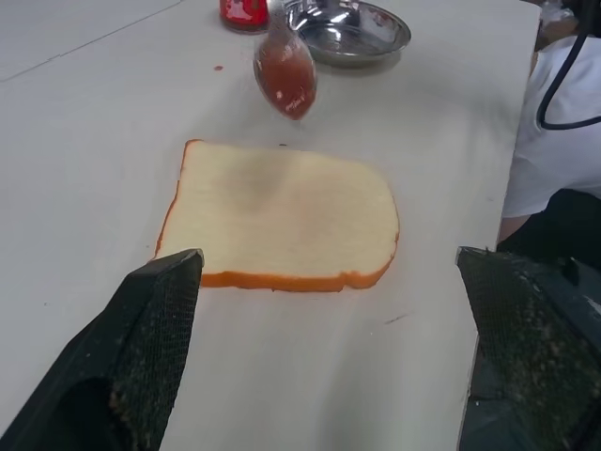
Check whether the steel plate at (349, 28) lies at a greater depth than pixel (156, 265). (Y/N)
Y
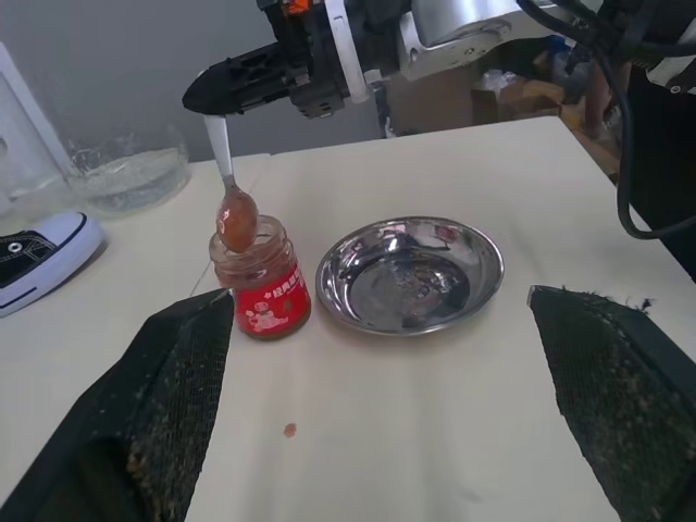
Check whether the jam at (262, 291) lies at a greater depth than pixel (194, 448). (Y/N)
Y
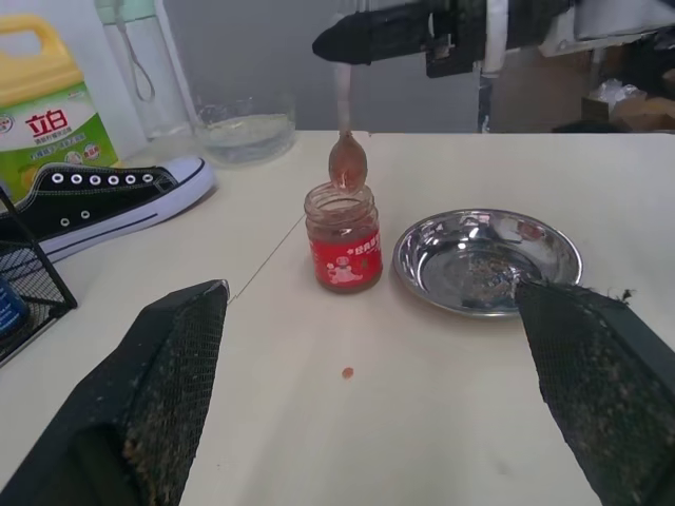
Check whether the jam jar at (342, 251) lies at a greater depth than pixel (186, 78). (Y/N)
N
